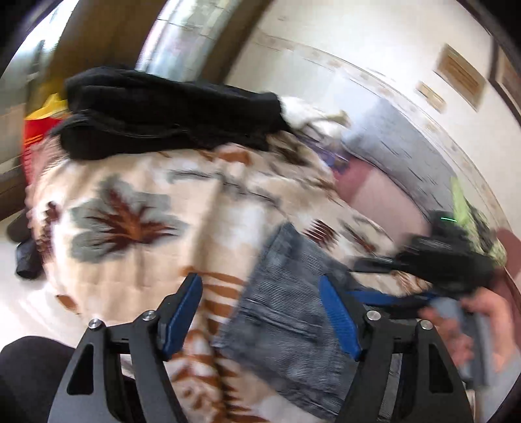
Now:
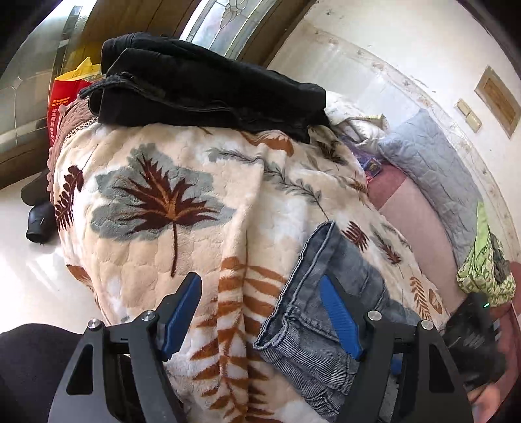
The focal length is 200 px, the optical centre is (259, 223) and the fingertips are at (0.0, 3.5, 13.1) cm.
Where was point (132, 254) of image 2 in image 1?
[105, 274]
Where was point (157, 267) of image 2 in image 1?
[126, 283]
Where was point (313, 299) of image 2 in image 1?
[281, 298]
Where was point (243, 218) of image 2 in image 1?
[198, 231]
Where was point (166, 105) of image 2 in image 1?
[126, 136]
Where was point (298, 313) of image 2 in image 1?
[262, 312]
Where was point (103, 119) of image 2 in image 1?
[72, 156]
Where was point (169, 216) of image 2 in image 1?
[134, 237]
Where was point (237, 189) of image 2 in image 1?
[194, 205]
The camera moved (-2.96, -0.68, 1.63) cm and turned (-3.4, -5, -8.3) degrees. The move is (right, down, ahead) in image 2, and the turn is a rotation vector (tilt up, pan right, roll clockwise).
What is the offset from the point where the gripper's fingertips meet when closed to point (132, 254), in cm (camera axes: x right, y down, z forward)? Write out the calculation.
Same point in image 1: (105, 274)
Lens distortion: too large to triangulate
Depth ≈ 13.2 cm
Right of the camera ≈ -9.9 cm
Down from the camera ≈ 2.4 cm
From the fingertips = (right, down, depth) - fingertips = (-9.9, 2.4, 13.2) - (0.0, 3.5, 13.1) = (-9.9, -1.1, 0.1) cm
Is that point where the fingertips would close? no
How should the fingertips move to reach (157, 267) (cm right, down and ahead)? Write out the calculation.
Same point in image 1: (126, 283)
Lens distortion: too large to triangulate
Depth ≈ 13.5 cm
Right of the camera ≈ -7.7 cm
Down from the camera ≈ 3.3 cm
From the fingertips = (right, down, depth) - fingertips = (-7.7, 3.3, 13.5) - (0.0, 3.5, 13.1) = (-7.7, -0.2, 0.4) cm
Is that point where the fingertips would close? no
